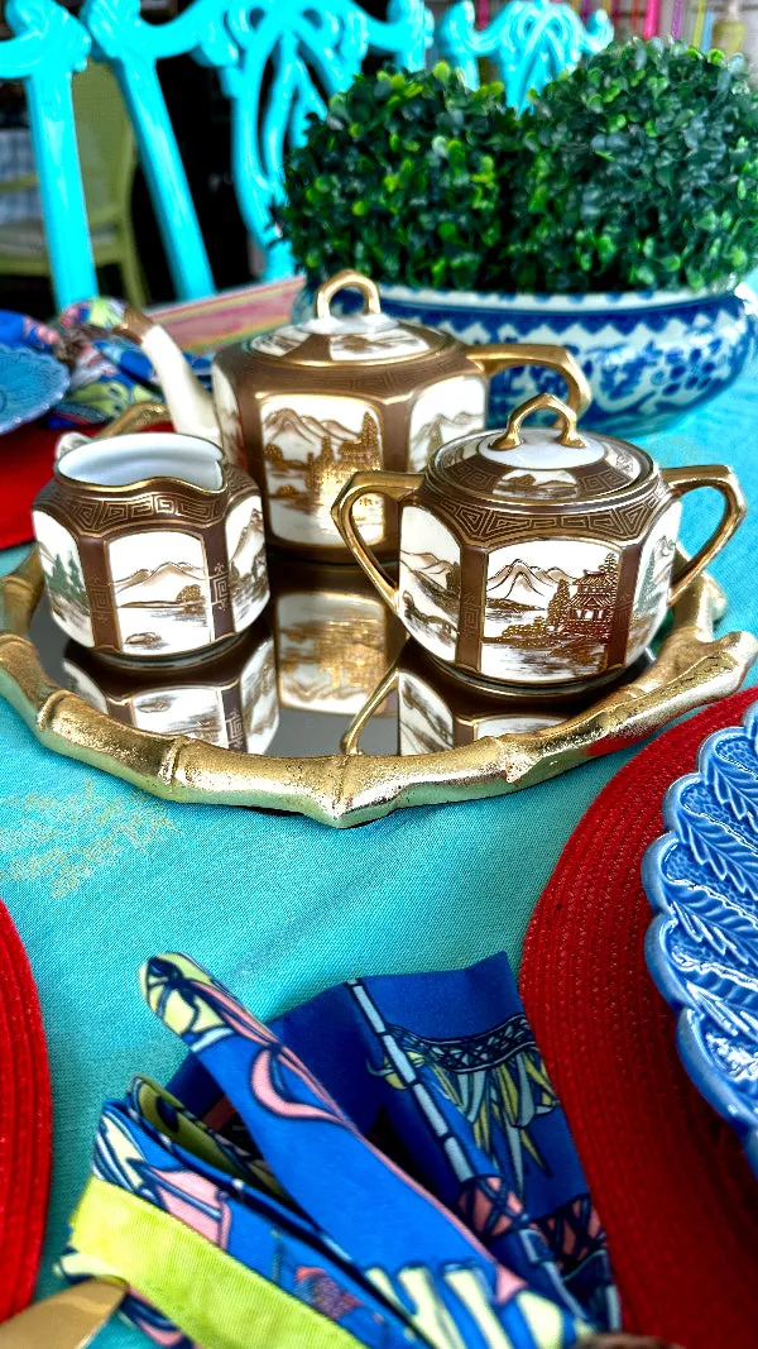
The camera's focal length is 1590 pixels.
### Depth to the porcelain teapot at (x=335, y=405), please. Measure in m. No need to be exact. Just the number.
0.73

